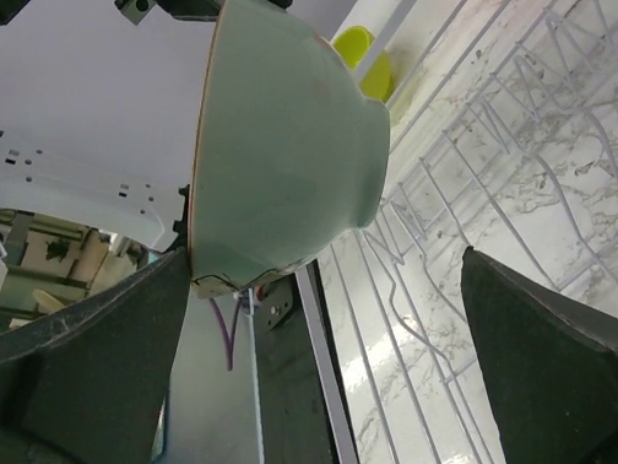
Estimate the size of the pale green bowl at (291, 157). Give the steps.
Actual span ≈ 8.9 cm
Edge pixels: (276, 278), (308, 25)
Span in pixels = √((308 - 276)² + (278 - 25)²) = 255 px
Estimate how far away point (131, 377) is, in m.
0.104
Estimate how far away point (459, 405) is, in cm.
33.8
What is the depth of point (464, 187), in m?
0.394
